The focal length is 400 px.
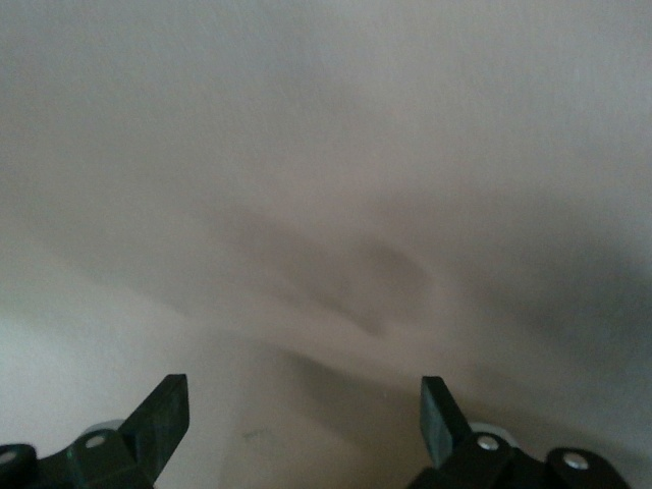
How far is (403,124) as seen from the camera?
0.515ft

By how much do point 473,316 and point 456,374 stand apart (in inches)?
1.32

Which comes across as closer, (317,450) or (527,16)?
(527,16)

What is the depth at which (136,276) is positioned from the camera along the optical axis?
0.677ft

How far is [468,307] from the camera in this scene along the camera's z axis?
0.18 m

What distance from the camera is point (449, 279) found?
177 millimetres

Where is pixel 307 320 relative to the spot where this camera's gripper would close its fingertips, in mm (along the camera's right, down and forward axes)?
(-1, -26, 34)

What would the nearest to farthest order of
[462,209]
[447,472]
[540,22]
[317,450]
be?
[447,472] → [540,22] → [462,209] → [317,450]

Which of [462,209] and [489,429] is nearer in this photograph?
[462,209]

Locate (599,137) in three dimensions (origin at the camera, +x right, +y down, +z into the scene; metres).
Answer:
(0.101, -0.042, 0.147)

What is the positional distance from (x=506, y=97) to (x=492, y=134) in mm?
14

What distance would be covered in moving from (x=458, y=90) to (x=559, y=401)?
15.5cm

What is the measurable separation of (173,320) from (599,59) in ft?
0.72

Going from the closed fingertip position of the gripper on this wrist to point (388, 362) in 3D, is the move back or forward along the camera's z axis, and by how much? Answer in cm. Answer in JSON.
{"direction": "forward", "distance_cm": 3.5}

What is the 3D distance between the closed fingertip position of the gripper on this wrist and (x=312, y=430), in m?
0.07

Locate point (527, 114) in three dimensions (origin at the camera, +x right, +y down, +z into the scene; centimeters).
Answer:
(7.5, -5.1, 14.8)

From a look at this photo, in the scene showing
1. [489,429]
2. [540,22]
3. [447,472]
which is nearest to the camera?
[447,472]

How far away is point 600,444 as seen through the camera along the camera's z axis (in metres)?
0.20

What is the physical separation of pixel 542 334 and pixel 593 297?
0.087 ft

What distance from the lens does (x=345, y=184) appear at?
17.0cm

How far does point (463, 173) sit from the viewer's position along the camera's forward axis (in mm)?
160

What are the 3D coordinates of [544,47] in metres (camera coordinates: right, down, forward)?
(0.077, -0.072, 0.140)

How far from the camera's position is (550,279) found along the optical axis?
17.0 centimetres

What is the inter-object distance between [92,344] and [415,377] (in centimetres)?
18.5

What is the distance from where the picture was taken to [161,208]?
0.19 m

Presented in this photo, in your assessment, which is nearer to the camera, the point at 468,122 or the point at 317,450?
the point at 468,122

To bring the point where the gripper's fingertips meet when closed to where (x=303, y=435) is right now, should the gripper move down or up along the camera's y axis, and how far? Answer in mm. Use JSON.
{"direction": "down", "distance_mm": 46}
